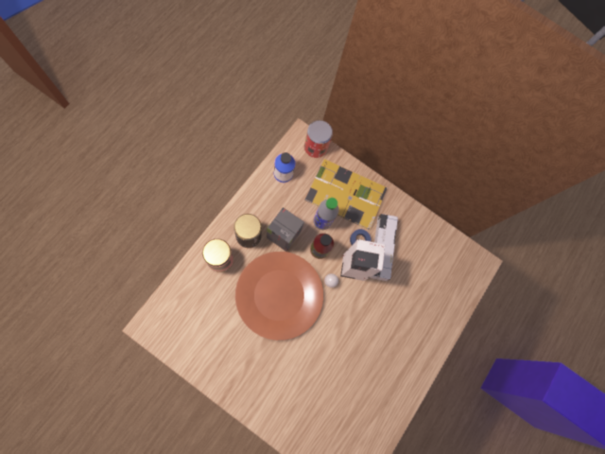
### So is the can near x=318, y=138 further from the camera than 82 cm, would you say? Write 1 for yes and 0 for no.
1

### For this photo, is the surface at x=336, y=0 or the bottle near x=284, y=167 closer to the camera?
bottle near x=284, y=167

### How long would a straight line from the surface at x=194, y=232 to the surface at x=579, y=268 be (centimetres)?
202

### Is the distance from the camera to the surface at x=385, y=235 smaller than the distance from the camera to the surface at x=377, y=157? Write 1 for yes and 0 for no.
1

### Measure the box near x=388, y=238 to the bottle near x=284, y=167, straight line. I need it in centimetres.
37

### If I'm looking through this camera, how far away is the surface at x=287, y=283 (centimetres)?
122

